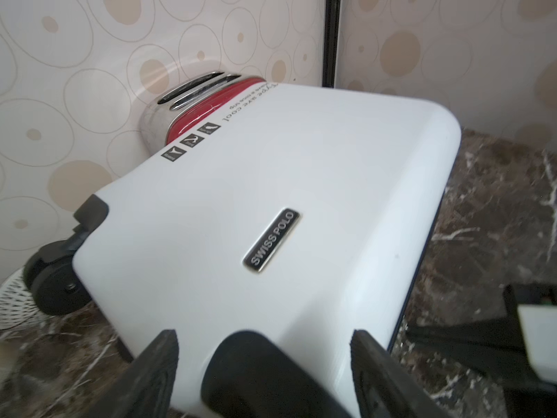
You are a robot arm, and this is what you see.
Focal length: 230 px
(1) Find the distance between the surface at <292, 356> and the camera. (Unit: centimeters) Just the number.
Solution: 12
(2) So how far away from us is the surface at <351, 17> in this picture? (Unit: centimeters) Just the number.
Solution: 68
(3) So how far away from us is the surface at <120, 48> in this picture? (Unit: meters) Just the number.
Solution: 0.39
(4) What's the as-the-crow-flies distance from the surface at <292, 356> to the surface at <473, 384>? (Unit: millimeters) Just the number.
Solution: 301
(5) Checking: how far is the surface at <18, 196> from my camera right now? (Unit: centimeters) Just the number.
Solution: 38
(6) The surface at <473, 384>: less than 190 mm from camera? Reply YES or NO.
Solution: NO.
